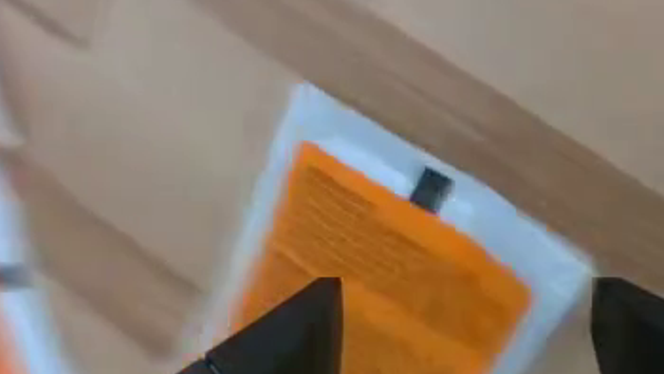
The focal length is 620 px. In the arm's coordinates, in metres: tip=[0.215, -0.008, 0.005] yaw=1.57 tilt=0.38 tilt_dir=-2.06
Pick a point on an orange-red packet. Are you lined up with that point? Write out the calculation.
Orange-red packet: pixel (460, 278)
Going straight down, the gripper lands at: (500, 286)
Error right in the picture ≈ -0.008 m
Error up in the picture ≈ 0.001 m
Picture right, in the arm's axes = (cos(yaw), sin(yaw)) = (cos(1.57), sin(1.57)) = (0.001, 1.000)
Picture up, in the arm's axes = (-sin(yaw), cos(yaw)) = (-1.000, 0.001)
Move = error right * picture right + error up * picture up = -0.008 * (0.001, 1.000) + 0.001 * (-1.000, 0.001) = (-0.001, -0.008) m
New position = tip + move = (0.215, -0.008) + (-0.001, -0.008) = (0.214, -0.016) m
Distance to move = sqrt((-0.001)^2 + (-0.008)^2) = 0.008 m
Lined up (within 0.02 m)? 0.008 < 0.02, so yes
